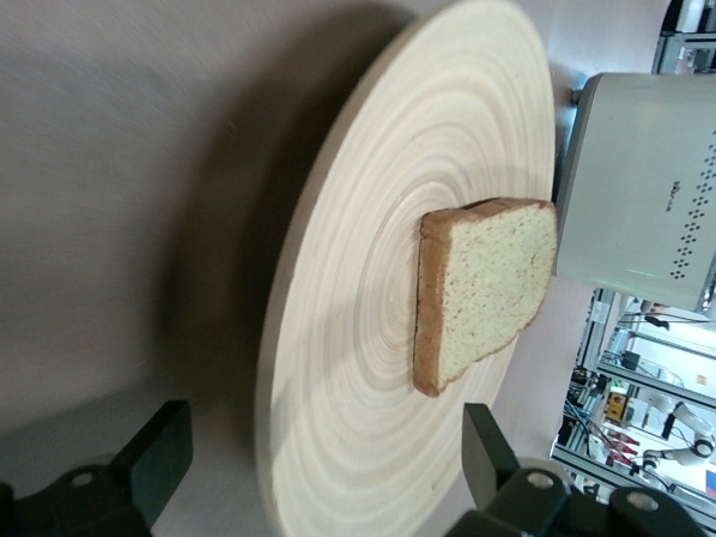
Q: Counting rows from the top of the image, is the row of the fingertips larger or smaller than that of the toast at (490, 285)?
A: larger
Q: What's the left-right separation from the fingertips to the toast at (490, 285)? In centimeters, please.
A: 9.3 centimeters to the right
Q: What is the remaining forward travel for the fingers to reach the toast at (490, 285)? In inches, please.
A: 4.9 inches
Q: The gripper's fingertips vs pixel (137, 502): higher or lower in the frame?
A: higher
